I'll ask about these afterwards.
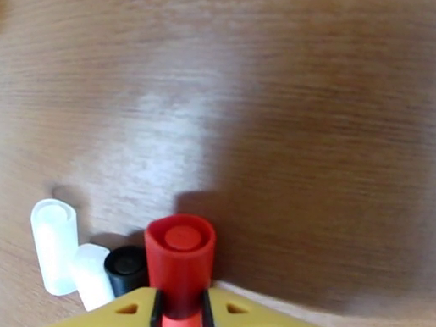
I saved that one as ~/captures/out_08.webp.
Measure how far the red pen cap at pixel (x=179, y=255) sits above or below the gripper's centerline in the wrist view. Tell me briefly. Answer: 0.018 m up in the tool frame.
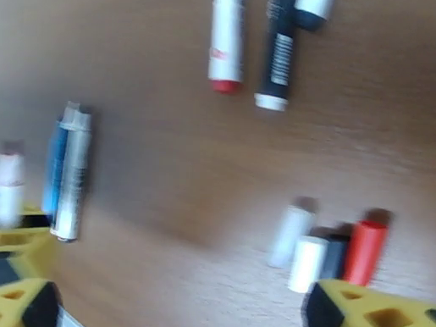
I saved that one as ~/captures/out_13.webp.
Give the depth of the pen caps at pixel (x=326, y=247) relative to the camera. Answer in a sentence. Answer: It's roughly 0.178 m from the lens.
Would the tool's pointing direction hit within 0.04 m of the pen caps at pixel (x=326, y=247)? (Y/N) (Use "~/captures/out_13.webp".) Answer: N
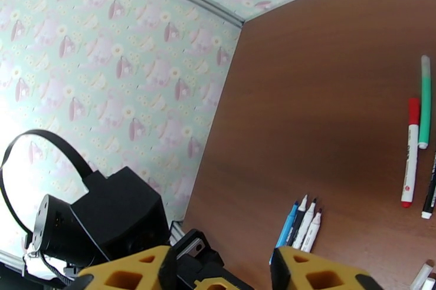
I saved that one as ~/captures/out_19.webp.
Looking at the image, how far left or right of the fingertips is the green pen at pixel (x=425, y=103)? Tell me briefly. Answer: Approximately 0.256 m to the right.
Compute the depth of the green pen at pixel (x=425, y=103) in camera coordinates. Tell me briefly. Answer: Somewhere near 0.246 m.
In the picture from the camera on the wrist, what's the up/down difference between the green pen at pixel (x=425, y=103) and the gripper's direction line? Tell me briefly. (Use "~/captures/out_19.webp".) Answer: Looks like 0.003 m up.
